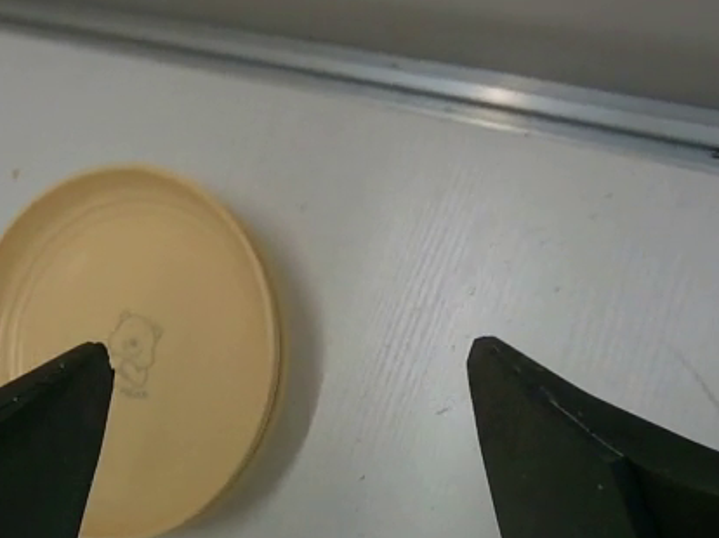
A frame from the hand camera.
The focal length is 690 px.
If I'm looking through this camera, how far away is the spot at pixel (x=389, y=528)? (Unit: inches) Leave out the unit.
13.2
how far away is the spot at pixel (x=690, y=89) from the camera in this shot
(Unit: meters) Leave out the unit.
0.359
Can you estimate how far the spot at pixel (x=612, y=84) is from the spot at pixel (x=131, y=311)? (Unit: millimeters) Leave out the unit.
291
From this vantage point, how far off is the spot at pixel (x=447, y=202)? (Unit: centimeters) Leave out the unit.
35.3
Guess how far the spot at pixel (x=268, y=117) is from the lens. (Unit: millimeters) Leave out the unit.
394
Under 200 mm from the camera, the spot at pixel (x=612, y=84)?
no
